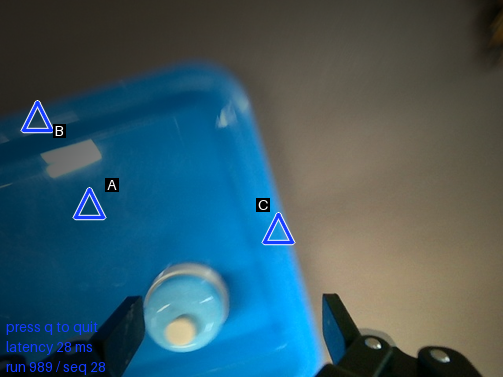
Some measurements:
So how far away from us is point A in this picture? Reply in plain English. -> I'd say 24 centimeters.
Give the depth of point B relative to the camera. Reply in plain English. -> Point B sits about 19 centimeters away.
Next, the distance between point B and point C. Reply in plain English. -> Around 17 centimeters, point to point.
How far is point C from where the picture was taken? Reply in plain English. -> That's 21 centimeters.
